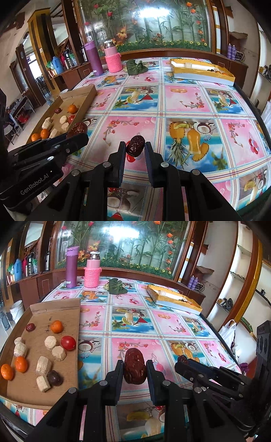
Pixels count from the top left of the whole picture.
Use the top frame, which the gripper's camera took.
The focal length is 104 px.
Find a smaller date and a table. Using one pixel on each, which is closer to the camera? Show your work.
Smaller date: pixel (135, 145), depth ≈ 11.4 cm
Table: pixel (186, 105), depth ≈ 24.5 cm
Depths: 11.4 < 24.5
Answer: smaller date
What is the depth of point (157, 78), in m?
0.38
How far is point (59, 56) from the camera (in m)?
1.44
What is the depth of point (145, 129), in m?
0.21
